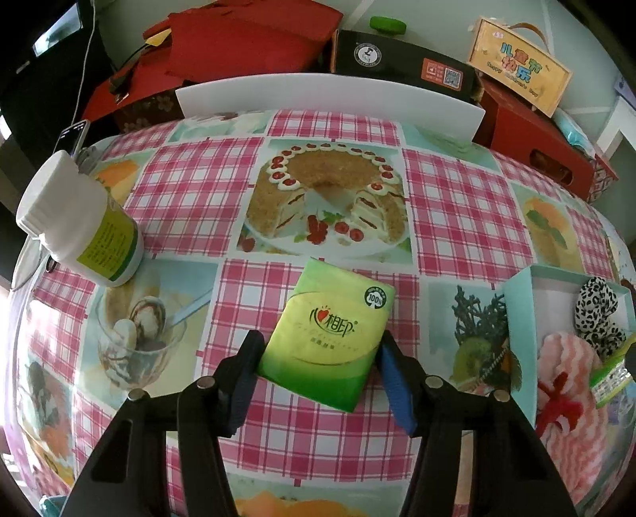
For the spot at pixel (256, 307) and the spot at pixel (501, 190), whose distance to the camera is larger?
The spot at pixel (501, 190) is further away.
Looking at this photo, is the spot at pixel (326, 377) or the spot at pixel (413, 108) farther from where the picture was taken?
The spot at pixel (413, 108) sits farther back.
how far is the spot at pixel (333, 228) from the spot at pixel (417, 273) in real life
approx 6.1 cm
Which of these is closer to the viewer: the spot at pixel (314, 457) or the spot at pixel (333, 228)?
The spot at pixel (314, 457) is closer to the camera.
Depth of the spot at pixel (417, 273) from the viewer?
Its depth is about 14.4 cm.
